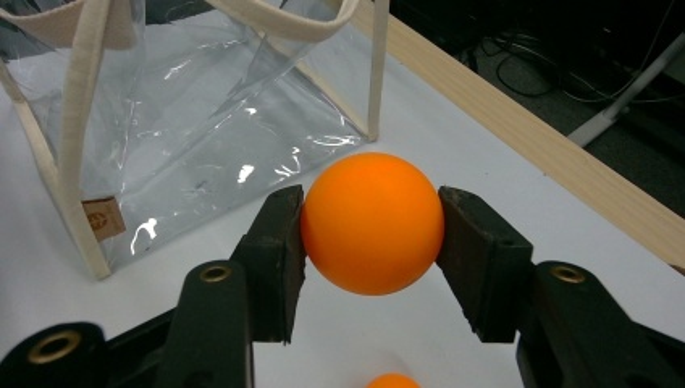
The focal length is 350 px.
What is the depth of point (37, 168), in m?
0.277
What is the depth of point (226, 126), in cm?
32.7
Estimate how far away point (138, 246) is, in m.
0.251
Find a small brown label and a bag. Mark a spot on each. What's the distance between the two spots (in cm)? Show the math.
Small brown label: pixel (100, 209), depth: about 21.5 cm
Bag: pixel (186, 102), depth: about 33.9 cm
Offset in the image plane: about 9.8 cm
Depth offset = 33.9 - 21.5 = 12.4 cm
Total distance = sqrt(offset in the image plane^2 + depth offset^2) = sqrt(9.8^2 + 12.4^2) = 15.8 cm
